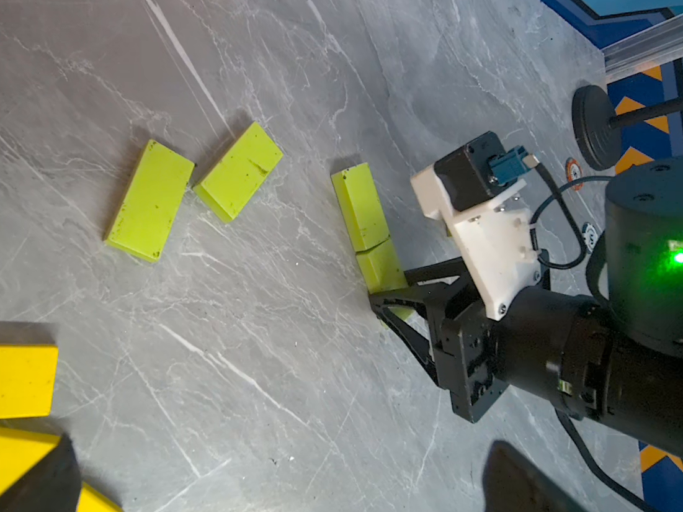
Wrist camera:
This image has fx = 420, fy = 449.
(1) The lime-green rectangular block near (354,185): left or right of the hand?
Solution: Right.
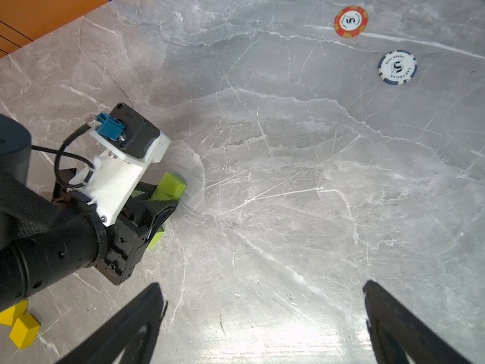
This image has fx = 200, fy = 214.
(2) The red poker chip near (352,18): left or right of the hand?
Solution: Right.
